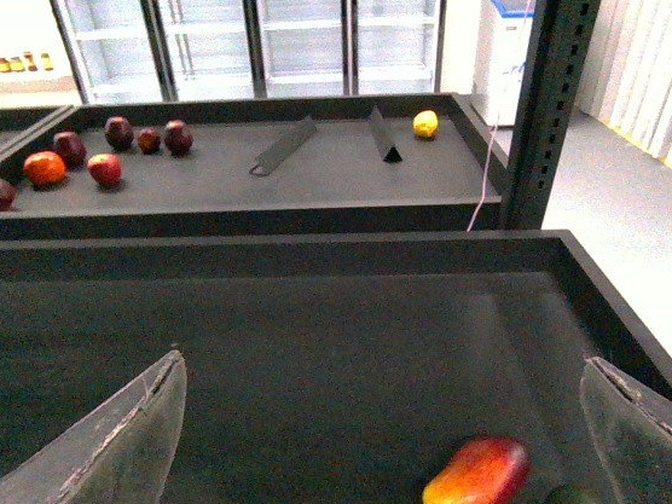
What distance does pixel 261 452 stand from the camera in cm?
53.2

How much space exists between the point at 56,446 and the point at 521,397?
606 mm

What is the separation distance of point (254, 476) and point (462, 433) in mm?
236

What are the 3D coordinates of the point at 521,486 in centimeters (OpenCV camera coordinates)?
(18.0, 22.7, 45.4)

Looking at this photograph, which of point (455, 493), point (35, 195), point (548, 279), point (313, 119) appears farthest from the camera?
point (313, 119)

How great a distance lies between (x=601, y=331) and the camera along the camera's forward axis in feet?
2.16

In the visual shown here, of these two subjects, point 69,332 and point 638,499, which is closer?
point 638,499

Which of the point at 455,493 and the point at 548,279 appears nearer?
the point at 455,493

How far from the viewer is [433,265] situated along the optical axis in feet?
2.63

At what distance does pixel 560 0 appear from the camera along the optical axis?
2.084 feet

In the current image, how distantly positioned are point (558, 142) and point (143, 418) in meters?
0.76

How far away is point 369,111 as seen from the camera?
148.0cm

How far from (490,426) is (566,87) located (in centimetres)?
47.1

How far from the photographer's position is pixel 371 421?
0.56 meters

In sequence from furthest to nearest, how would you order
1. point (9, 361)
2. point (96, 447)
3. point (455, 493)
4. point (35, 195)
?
point (35, 195), point (9, 361), point (455, 493), point (96, 447)

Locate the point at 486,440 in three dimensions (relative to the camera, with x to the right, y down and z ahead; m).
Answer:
(0.155, 0.194, 0.486)

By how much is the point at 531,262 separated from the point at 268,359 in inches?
18.14

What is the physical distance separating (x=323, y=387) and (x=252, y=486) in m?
0.15

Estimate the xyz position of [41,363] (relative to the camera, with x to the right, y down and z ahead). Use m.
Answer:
(-0.406, 0.153, 0.661)

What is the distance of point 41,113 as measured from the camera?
58.35 inches

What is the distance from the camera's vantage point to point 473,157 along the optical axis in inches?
47.19

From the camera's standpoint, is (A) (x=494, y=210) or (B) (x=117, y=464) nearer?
(B) (x=117, y=464)

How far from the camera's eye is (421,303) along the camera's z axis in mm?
753
